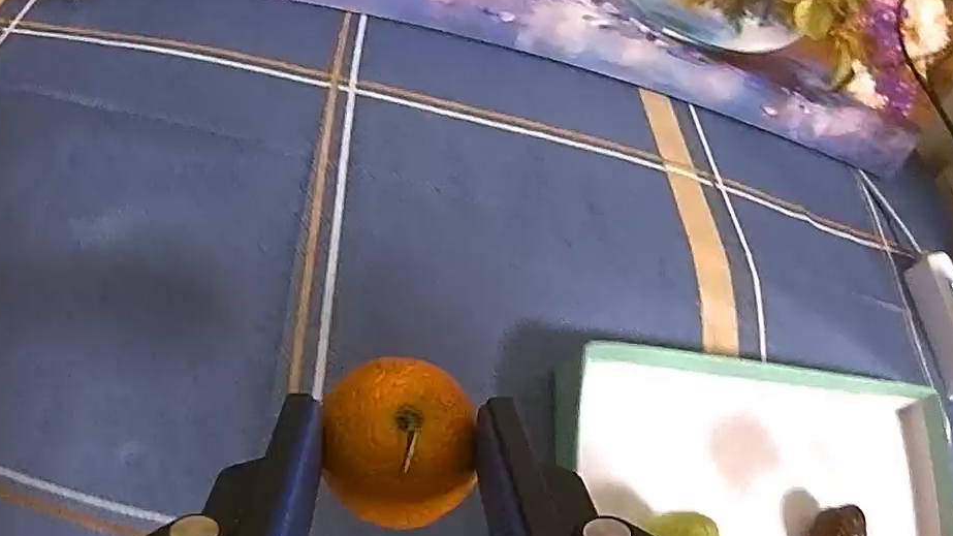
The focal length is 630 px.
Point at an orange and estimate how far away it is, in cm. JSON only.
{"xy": [394, 423], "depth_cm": 11.9}
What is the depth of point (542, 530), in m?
0.075
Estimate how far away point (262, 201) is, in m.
0.278
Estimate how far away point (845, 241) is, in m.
0.384
